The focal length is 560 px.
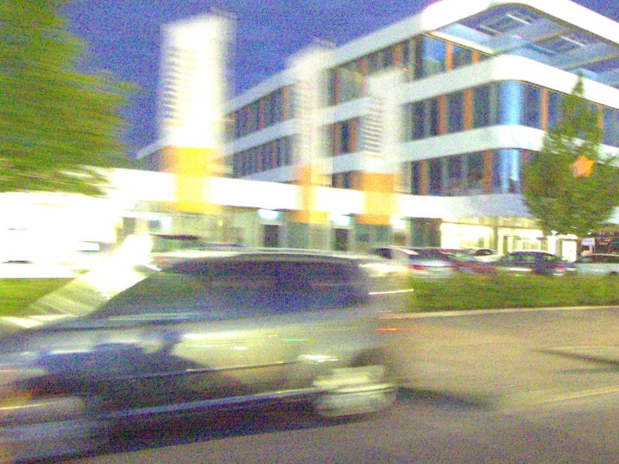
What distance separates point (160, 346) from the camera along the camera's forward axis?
4.65 m

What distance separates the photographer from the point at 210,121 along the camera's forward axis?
40.3 ft

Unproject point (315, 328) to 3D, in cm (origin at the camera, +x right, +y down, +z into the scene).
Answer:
(7, 88, 530)

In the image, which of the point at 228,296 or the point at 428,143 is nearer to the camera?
the point at 228,296

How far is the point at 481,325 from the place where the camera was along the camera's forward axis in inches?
504

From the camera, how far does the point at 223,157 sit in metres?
12.1

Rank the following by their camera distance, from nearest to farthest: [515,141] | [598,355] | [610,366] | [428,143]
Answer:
[610,366]
[598,355]
[515,141]
[428,143]

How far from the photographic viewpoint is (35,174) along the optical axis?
12.1 m

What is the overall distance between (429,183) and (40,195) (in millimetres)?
25269

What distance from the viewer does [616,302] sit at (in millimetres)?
17835

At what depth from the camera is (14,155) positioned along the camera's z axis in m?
12.5

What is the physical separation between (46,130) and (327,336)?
8.61m

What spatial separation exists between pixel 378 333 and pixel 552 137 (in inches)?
862

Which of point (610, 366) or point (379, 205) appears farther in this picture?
point (379, 205)

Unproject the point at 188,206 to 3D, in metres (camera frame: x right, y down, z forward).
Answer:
(-2.55, -0.50, 12.35)

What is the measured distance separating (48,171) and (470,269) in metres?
12.5

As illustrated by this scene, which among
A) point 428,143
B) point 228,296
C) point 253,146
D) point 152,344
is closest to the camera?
point 152,344

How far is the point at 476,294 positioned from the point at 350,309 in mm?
10288

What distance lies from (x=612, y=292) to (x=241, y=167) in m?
39.8

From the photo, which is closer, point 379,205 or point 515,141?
point 379,205

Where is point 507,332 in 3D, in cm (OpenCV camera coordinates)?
(429, 209, 1182)

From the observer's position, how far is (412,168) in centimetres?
3461

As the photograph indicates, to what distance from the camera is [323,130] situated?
1351 cm
